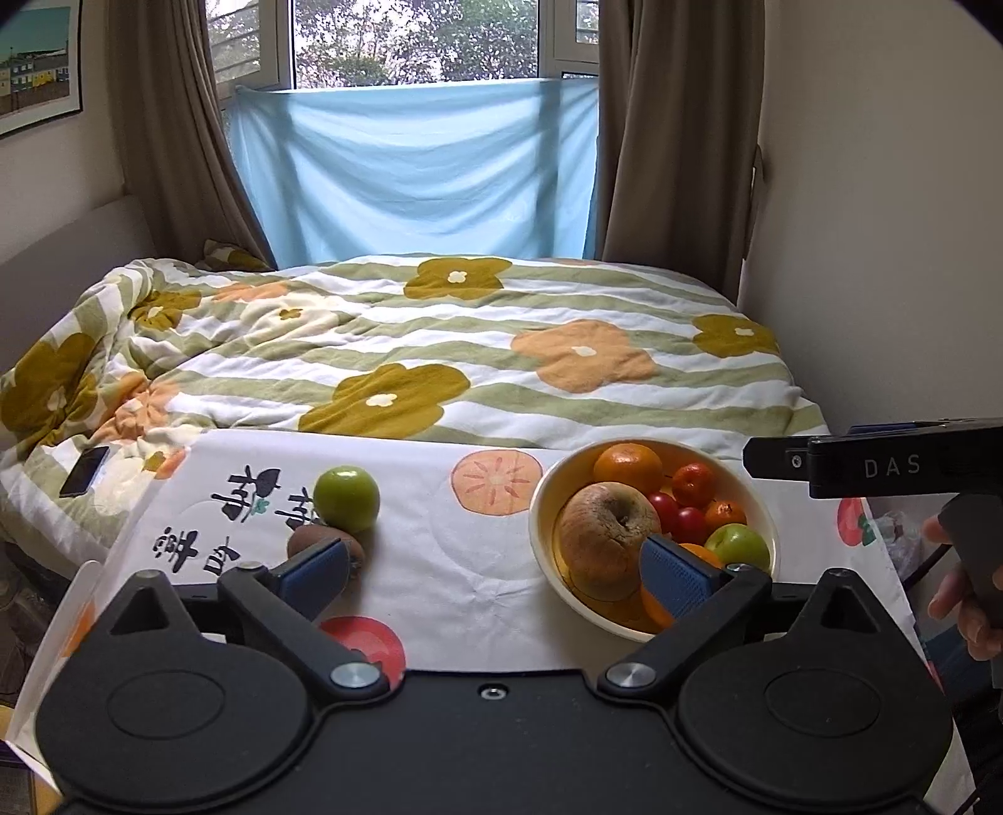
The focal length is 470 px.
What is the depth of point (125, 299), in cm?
85.8
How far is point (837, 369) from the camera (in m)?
0.895
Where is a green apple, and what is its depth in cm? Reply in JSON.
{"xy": [346, 493], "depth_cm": 34.8}
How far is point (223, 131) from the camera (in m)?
1.188
